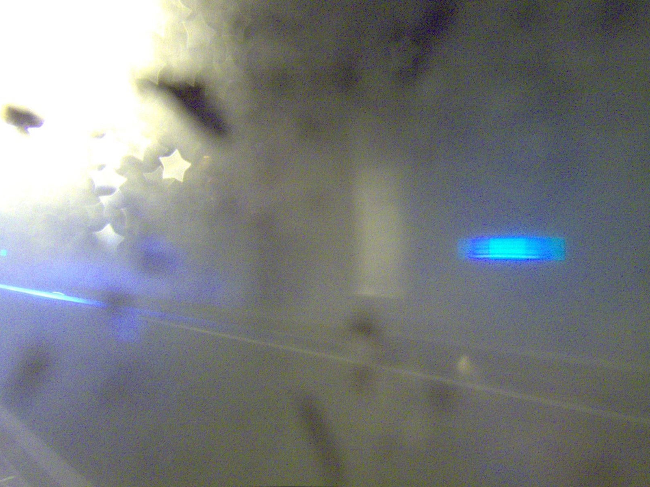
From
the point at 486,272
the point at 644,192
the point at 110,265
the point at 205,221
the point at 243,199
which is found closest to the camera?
the point at 644,192

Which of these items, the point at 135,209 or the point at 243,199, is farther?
the point at 135,209

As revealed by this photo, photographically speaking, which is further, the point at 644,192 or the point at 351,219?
the point at 351,219

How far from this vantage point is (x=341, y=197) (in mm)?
7488

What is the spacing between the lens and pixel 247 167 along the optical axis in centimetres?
887

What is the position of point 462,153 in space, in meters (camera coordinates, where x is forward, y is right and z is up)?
(6.10, 2.00, 1.29)

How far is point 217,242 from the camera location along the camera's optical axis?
31.6ft

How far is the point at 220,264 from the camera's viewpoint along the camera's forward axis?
9.51m

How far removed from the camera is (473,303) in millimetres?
5971

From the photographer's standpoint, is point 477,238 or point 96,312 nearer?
point 477,238

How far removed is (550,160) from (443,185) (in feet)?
4.59

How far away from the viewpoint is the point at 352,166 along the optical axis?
7252 mm

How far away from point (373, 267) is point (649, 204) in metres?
3.65

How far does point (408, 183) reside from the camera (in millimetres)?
6668

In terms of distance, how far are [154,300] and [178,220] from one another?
2374mm

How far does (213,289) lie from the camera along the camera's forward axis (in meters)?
9.49

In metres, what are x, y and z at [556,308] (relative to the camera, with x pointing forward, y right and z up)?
(5.38, 2.92, -0.80)

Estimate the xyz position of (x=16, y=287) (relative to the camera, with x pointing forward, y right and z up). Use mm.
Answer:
(17199, -13795, -1902)

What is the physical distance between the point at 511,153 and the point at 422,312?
256cm

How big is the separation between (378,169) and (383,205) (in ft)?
1.94

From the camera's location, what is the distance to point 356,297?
7.16 m

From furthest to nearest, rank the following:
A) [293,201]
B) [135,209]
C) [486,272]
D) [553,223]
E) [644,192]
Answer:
[135,209], [293,201], [486,272], [553,223], [644,192]

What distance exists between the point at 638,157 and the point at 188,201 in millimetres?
8934
